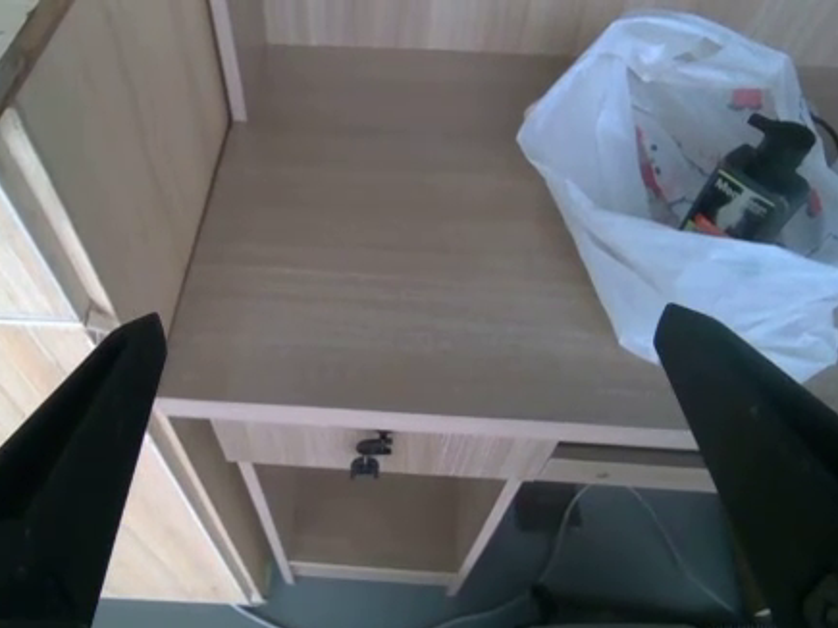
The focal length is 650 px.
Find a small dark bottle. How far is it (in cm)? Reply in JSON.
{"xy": [754, 195], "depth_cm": 45.9}
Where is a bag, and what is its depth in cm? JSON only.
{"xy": [632, 126], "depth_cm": 57.3}
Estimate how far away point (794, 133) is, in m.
0.434
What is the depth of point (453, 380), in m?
0.477
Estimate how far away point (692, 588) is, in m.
1.048
